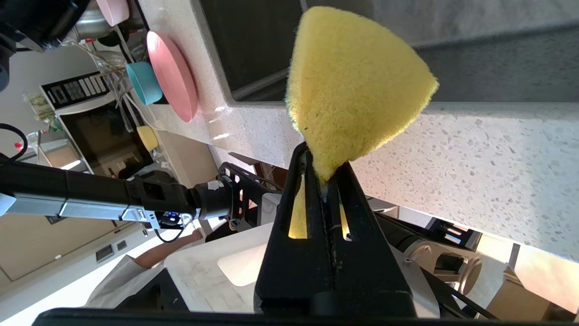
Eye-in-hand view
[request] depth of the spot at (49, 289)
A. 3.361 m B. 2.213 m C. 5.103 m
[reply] A.
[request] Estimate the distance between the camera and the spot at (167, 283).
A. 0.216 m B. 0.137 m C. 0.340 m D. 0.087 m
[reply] C.
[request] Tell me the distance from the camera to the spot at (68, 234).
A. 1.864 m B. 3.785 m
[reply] B.
